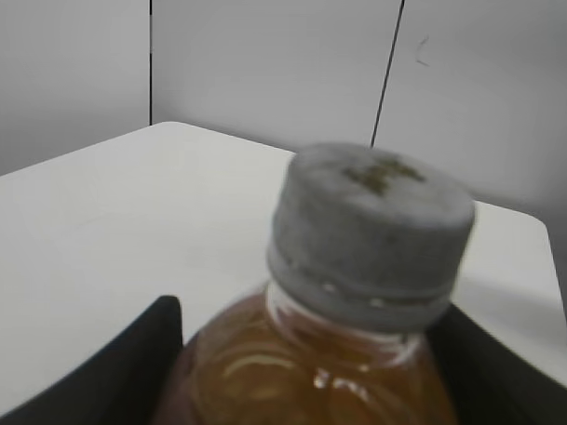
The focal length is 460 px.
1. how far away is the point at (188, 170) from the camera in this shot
59.0cm
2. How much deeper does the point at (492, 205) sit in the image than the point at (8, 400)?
33.2cm
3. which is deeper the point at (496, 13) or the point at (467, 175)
the point at (467, 175)
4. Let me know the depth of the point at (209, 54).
70.2cm
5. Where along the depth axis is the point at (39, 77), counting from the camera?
61.6cm
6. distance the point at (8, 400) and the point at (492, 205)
55.8cm
